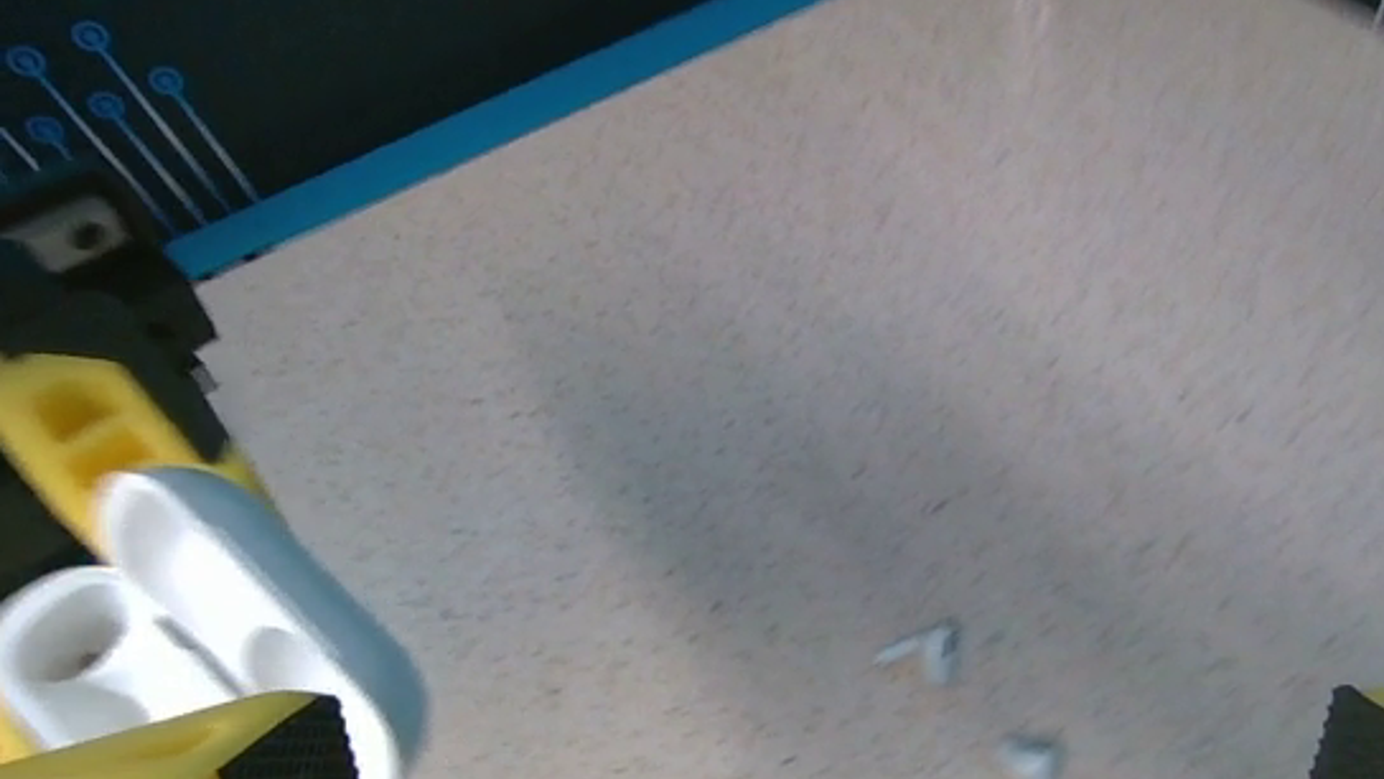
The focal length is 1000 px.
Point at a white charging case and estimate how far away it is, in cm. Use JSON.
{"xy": [212, 609], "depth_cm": 13.6}
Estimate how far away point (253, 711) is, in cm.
8.4
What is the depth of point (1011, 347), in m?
0.486
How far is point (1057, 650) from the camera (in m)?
0.387
